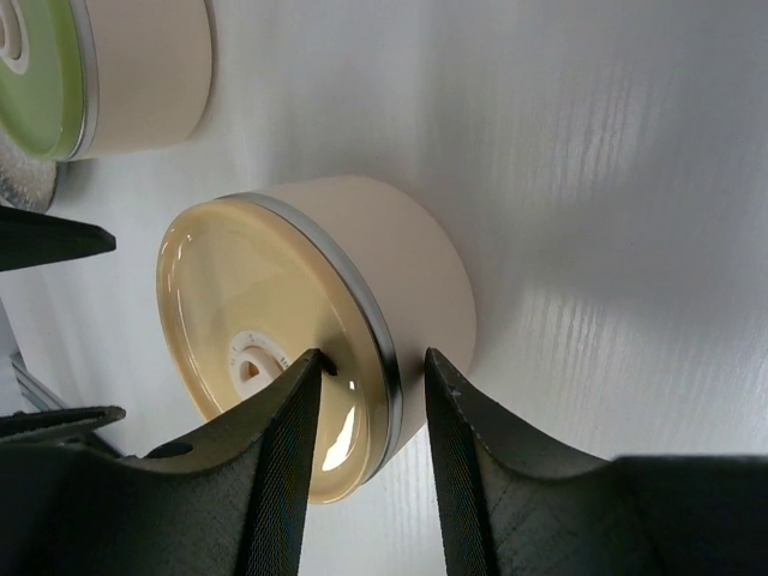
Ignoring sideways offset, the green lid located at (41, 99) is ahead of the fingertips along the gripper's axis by 12 centimeters.
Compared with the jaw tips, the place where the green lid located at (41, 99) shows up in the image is higher.
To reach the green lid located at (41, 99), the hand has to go left.
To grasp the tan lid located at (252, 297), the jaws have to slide left.
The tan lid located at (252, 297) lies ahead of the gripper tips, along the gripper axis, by 2 centimeters.
